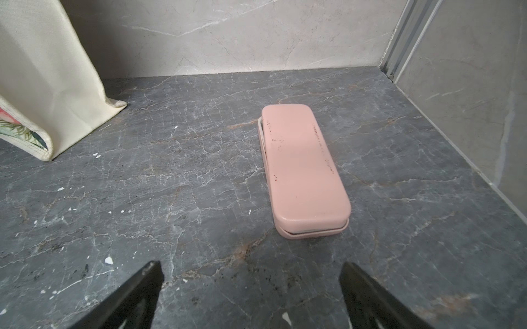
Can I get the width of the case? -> 7 centimetres
